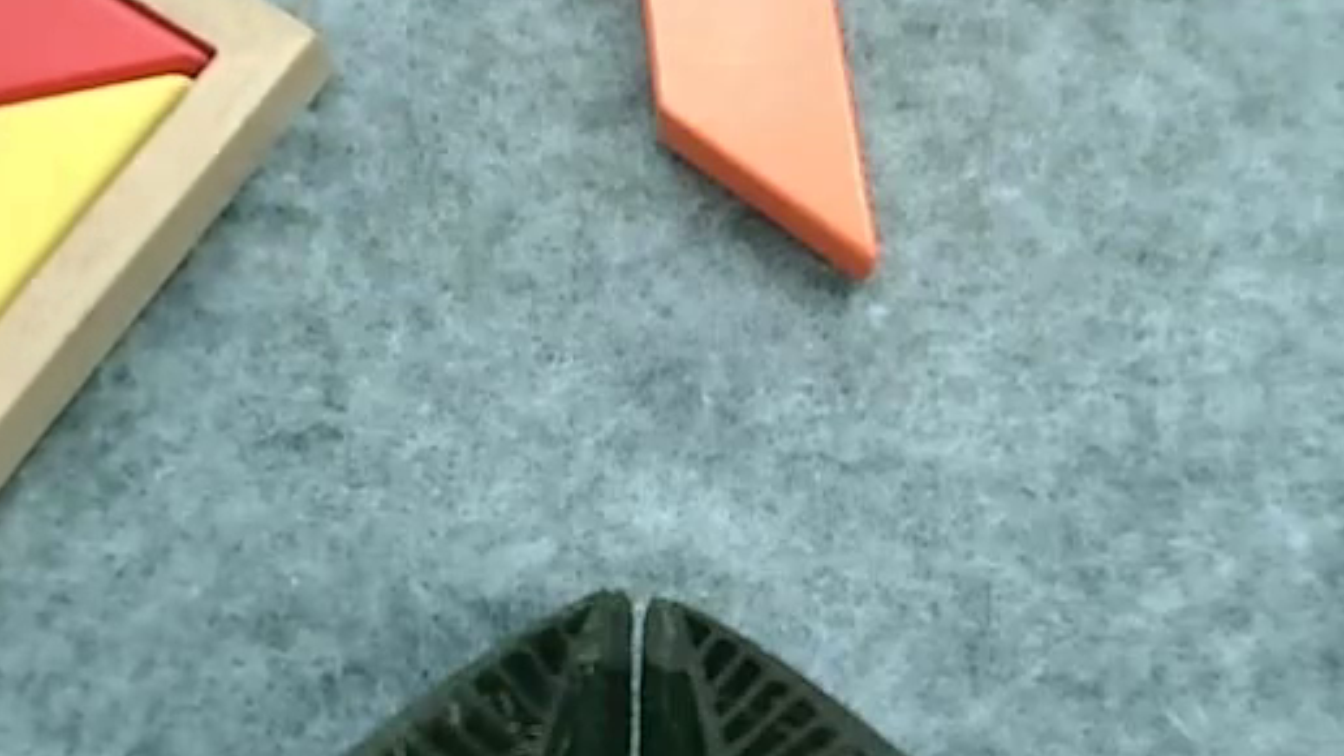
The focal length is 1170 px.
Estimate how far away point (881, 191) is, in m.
0.158
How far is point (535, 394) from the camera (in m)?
0.152
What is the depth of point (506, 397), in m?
0.152
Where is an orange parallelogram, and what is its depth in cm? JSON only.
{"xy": [748, 27], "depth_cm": 15.5}
